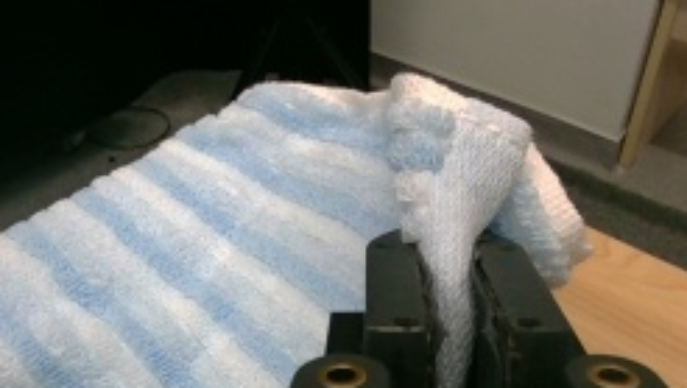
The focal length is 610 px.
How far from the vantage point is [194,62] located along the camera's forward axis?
1532 millimetres

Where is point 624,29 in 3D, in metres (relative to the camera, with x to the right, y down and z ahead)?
(0.566, -0.331, 1.208)

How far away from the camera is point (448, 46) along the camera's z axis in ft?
4.943

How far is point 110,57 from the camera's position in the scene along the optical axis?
53.83 inches

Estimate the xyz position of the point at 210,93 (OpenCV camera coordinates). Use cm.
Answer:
(-34.8, -26.5, 167.3)

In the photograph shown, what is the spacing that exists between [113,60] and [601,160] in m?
1.118

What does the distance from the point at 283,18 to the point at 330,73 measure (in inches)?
6.29

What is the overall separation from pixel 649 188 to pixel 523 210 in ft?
4.471

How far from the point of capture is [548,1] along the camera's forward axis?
50.42 inches

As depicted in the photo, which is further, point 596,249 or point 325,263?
point 596,249

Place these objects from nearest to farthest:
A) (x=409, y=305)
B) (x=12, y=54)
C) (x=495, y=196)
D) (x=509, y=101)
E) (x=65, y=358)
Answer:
(x=409, y=305), (x=495, y=196), (x=65, y=358), (x=12, y=54), (x=509, y=101)

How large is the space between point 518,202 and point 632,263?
29.1 centimetres

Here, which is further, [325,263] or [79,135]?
[79,135]

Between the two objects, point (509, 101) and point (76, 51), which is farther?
point (509, 101)

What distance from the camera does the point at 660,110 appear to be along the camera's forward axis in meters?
1.390

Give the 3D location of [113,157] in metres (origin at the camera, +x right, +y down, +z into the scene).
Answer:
(-0.540, -0.083, 1.486)

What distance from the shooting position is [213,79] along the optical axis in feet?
5.643

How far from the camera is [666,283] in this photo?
0.341 meters

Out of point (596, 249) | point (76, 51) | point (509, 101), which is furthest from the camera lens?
point (509, 101)

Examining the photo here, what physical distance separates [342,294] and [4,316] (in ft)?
0.240

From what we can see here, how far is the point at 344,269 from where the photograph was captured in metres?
0.133

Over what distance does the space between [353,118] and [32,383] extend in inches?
3.63

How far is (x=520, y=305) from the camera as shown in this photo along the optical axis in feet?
0.257
